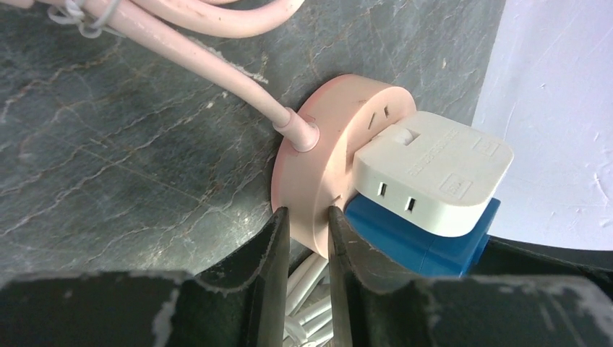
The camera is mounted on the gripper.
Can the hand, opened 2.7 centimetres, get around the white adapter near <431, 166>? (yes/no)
no
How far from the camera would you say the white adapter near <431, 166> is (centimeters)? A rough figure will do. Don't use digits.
thirteen centimetres
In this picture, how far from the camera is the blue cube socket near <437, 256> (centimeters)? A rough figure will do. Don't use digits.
fourteen centimetres
